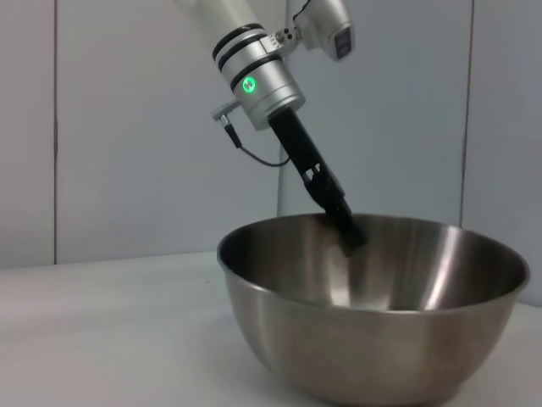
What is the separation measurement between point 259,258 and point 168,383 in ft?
0.469

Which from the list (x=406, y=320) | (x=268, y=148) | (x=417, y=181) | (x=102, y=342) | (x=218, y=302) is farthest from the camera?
(x=268, y=148)

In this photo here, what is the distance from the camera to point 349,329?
1.054 ft

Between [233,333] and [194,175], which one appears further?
[194,175]

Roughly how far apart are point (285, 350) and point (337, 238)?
7.36 inches

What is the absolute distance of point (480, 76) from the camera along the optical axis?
69.0 cm

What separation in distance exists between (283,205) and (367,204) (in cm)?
19.5

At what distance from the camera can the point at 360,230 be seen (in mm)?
516

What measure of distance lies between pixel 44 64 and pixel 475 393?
0.685m

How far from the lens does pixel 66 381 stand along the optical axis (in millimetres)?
396

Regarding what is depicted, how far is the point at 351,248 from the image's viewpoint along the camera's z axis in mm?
520

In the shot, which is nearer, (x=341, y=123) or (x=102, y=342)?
(x=102, y=342)

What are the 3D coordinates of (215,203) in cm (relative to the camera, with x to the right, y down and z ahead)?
(-10.9, -0.3, 91.1)

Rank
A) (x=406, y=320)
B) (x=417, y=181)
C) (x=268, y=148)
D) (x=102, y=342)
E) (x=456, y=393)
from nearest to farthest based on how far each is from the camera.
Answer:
1. (x=406, y=320)
2. (x=456, y=393)
3. (x=102, y=342)
4. (x=417, y=181)
5. (x=268, y=148)

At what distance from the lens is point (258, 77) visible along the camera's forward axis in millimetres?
462

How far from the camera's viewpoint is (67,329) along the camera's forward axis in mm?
508

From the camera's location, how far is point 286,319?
0.340 metres

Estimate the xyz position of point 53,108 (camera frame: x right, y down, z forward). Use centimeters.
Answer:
(-32.4, -14.1, 75.3)

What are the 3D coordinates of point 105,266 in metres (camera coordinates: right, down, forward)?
(-0.259, 0.093, 0.779)

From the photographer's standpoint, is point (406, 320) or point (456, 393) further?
point (456, 393)

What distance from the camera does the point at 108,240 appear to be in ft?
2.691

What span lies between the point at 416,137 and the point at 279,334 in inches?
19.74

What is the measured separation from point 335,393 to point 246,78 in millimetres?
276
